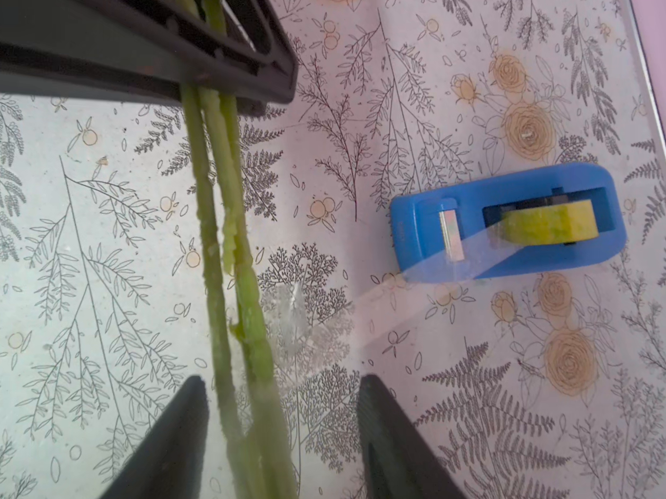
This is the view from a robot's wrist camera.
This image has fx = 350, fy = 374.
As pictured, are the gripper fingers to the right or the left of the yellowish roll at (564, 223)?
left
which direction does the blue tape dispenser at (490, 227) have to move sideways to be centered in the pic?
left
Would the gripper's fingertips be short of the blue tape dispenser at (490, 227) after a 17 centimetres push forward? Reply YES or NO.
NO
